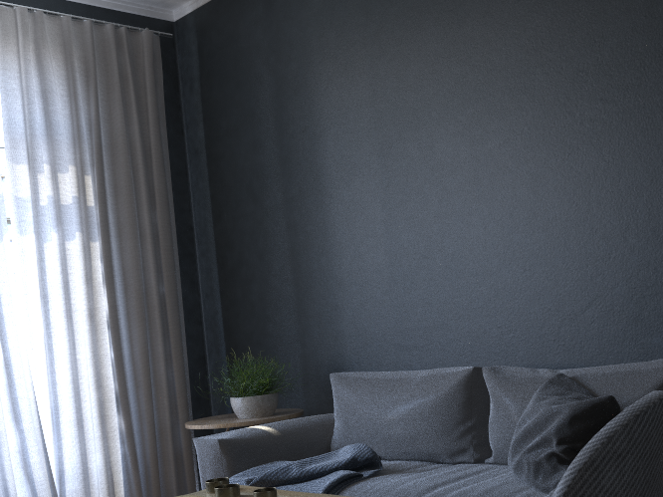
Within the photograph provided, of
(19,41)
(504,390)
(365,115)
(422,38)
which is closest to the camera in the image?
(504,390)

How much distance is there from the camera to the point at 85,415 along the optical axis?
4494 mm

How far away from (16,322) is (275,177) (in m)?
1.51

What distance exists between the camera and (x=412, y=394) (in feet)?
11.8

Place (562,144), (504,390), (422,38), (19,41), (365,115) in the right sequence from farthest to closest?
(19,41)
(365,115)
(422,38)
(562,144)
(504,390)

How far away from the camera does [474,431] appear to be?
11.2 feet

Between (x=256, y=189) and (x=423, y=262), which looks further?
(x=256, y=189)

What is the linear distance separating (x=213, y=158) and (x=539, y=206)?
2.27m

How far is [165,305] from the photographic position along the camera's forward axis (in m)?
4.95

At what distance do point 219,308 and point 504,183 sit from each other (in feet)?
6.99

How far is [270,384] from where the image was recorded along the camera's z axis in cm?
423

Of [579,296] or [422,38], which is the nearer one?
[579,296]

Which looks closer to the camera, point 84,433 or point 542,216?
point 542,216

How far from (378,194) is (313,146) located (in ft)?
1.76

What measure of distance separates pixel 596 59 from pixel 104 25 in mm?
2777

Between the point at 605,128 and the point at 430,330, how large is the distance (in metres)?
1.20

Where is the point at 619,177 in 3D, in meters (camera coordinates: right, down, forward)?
(1.08, -0.27, 3.30)

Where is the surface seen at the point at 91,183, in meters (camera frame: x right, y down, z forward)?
(-1.26, -0.33, 4.71)

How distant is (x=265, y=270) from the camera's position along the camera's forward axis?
16.0 feet

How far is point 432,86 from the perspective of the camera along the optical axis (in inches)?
157

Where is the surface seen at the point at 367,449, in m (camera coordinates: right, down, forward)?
(0.14, 0.78, 3.37)

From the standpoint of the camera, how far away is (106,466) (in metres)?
4.57

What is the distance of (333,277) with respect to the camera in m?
4.47
